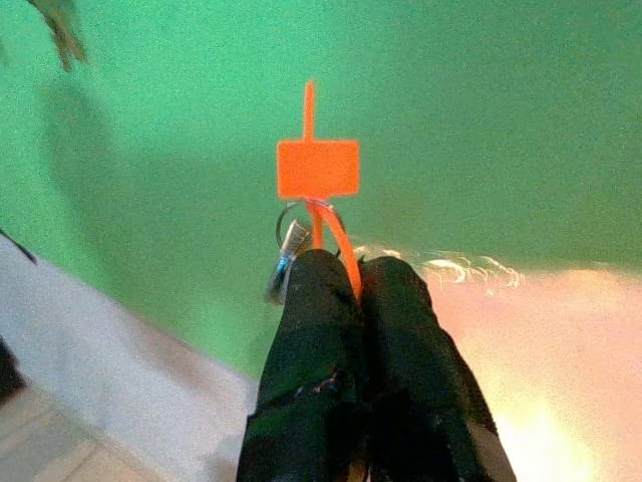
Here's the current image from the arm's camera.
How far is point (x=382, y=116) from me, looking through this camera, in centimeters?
13.6 centimeters
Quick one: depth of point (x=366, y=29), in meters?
0.127 meters
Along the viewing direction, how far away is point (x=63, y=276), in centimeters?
36.1 centimeters
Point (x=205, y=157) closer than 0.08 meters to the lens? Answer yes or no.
no
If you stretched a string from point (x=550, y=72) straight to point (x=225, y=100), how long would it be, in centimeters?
11.7 centimeters
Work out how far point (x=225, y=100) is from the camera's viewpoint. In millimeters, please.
167 millimeters
